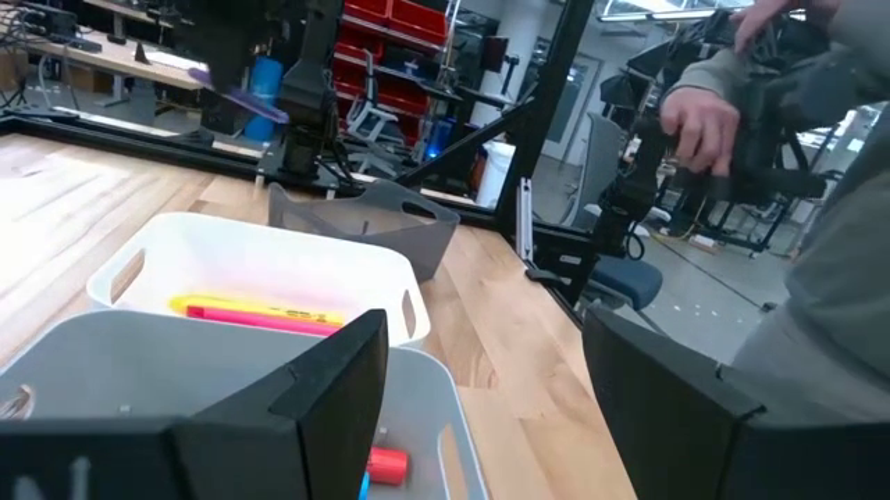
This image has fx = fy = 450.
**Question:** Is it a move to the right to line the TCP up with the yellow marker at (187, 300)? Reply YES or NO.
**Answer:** NO

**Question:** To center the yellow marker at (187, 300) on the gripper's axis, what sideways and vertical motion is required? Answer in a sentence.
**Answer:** Move the gripper 0.223 m to the left and 0.104 m down.

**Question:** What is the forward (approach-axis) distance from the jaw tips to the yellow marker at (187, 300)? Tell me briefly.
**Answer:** About 0.231 m along the axis.

